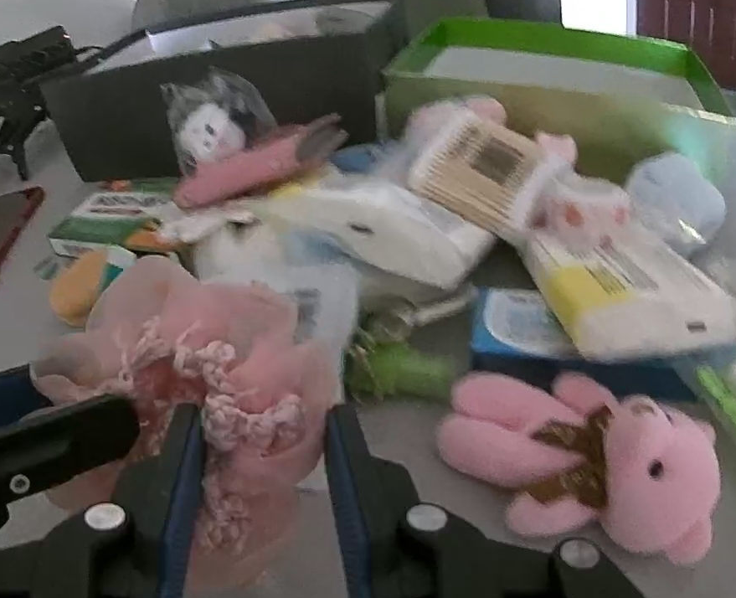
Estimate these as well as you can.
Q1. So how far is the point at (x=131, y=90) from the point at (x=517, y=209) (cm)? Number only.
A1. 32.7

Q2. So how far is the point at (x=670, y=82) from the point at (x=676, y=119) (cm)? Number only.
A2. 18.0

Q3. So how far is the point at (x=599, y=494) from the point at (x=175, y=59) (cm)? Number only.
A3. 39.6

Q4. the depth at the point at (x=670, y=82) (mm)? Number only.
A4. 412

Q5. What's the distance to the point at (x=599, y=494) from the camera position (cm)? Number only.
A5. 16.3

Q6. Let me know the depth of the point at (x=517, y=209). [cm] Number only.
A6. 26.1

